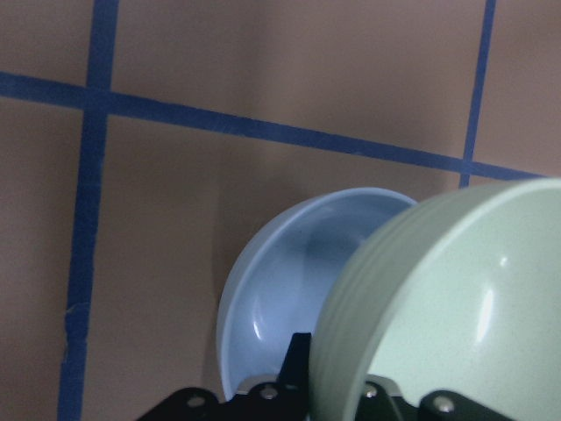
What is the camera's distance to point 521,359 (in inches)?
6.79

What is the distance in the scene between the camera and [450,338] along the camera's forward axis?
0.170 metres

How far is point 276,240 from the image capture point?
0.207 metres

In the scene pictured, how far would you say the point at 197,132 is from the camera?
0.199 metres

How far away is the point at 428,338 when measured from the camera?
0.545ft

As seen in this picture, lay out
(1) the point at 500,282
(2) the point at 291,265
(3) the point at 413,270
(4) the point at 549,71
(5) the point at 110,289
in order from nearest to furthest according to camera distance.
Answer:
(3) the point at 413,270, (1) the point at 500,282, (5) the point at 110,289, (2) the point at 291,265, (4) the point at 549,71

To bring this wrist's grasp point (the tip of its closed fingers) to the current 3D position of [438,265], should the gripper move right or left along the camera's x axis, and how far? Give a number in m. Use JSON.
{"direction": "right", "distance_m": 0.048}

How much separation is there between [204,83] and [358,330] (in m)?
0.142

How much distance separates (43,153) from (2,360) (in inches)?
3.55

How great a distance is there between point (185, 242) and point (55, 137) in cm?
7.3

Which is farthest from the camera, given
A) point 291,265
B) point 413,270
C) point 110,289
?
point 291,265

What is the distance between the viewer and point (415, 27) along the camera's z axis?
9.90 inches

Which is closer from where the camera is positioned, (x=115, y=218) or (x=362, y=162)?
(x=115, y=218)

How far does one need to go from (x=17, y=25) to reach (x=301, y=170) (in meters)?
0.143

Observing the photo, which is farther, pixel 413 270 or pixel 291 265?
pixel 291 265

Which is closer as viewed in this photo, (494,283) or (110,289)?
(494,283)

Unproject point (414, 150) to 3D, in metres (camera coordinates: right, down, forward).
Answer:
(0.085, -0.040, 0.263)

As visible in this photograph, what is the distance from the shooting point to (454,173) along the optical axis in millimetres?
282

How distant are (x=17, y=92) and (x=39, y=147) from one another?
0.076 feet

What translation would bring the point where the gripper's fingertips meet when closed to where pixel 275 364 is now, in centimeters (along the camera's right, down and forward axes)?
(-1.6, 2.3, 5.5)

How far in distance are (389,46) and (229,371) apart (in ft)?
0.661

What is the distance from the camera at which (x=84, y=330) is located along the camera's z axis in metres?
0.187

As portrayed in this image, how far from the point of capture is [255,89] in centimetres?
21.0

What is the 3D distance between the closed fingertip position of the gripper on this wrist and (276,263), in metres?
0.062

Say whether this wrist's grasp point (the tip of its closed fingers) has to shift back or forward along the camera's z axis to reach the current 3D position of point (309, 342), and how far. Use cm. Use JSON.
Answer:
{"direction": "back", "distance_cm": 2.8}

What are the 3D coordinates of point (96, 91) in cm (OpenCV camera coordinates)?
(-8.1, -5.3, 17.7)

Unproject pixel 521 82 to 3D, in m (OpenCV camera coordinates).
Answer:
(0.179, -0.097, 0.303)
